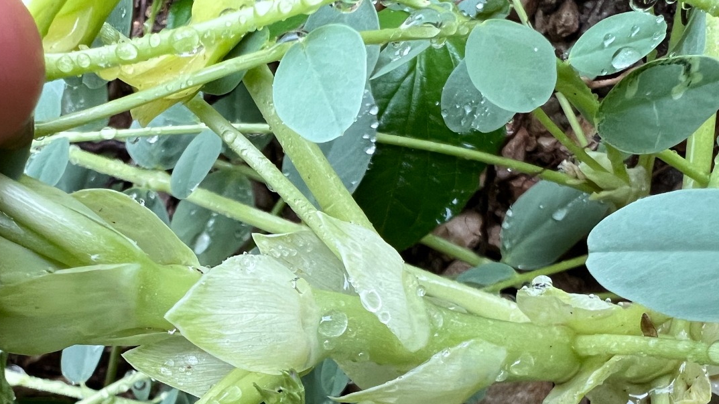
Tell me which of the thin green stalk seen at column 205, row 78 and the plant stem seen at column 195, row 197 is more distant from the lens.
plant stem
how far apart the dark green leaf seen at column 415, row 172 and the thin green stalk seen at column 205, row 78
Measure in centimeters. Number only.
3.2
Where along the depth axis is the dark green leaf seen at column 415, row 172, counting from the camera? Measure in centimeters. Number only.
8.8
